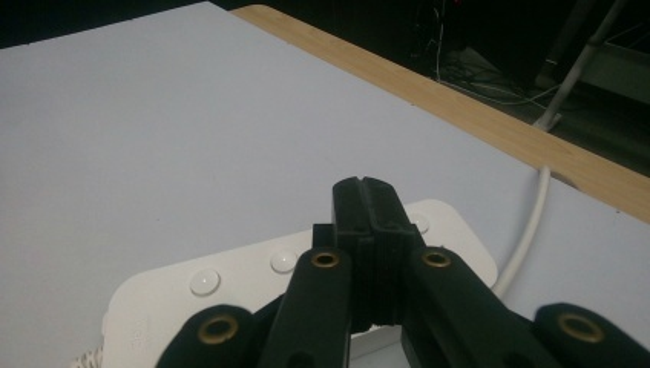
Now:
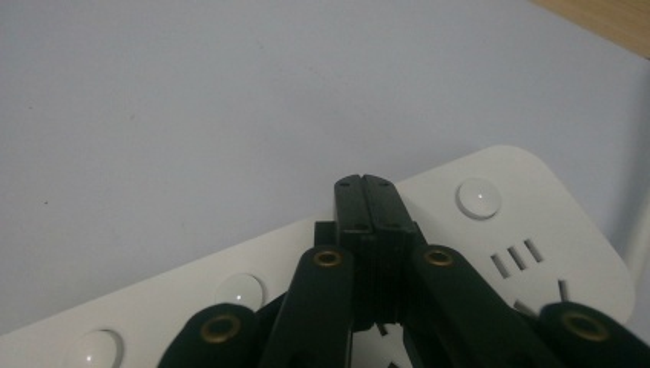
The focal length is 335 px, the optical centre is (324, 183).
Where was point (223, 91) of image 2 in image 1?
[267, 165]
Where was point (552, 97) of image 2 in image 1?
[474, 184]
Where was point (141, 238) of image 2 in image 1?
[212, 243]
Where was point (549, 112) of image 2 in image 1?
[471, 192]
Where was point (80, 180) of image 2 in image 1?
[175, 208]
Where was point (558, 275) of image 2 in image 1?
hidden
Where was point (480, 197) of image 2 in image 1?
[416, 223]
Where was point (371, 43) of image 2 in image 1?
[361, 145]
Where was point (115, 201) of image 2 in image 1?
[197, 221]
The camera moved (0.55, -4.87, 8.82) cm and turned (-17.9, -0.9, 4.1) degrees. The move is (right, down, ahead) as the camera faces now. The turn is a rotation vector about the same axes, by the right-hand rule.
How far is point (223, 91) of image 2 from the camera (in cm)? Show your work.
In image 1: (267, 165)
Lens distortion: small
Without the rotation = (267, 165) rotated by (17.9, 0.9, -4.1) degrees = (264, 59)
Shift in x = 264 - 223 = 41 px
Pixels from centre = 264 - 324 = -60 px
Depth = (focal length * move right - pixels from centre * move ahead) / shift = (335 * 0.55 - (-60) * 8.82) / 41 = (184.25 - (-529.2)) / 41 = 713.45 / 41 = 17.4 cm
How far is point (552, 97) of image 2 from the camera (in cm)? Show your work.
In image 1: (474, 184)
Lens distortion: small
Without the rotation = (474, 184) rotated by (17.9, 0.9, -4.1) degrees = (485, 64)
Shift in x = 485 - 552 = -67 px
Pixels from centre = 485 - 324 = 161 px
Depth = (focal length * move right - pixels from centre * move ahead) / shift = (335 * 0.55 - 161 * 8.82) / (-67) = (184.25 - 1420.02) / (-67) = -1235.77 / (-67) = 18.4 cm
